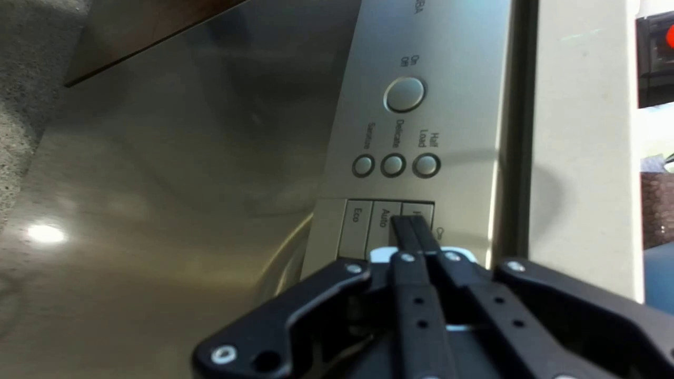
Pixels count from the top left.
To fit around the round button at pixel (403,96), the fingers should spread 2.1 cm.
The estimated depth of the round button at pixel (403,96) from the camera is 20.5 cm.
